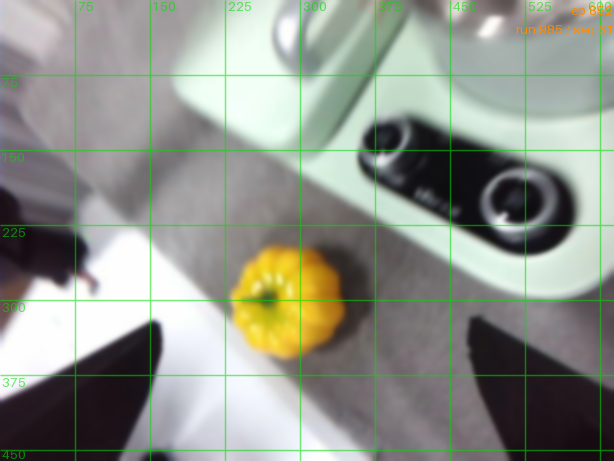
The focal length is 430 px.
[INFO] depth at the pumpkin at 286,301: 0.296 m.
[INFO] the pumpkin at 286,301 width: 0.080 m.
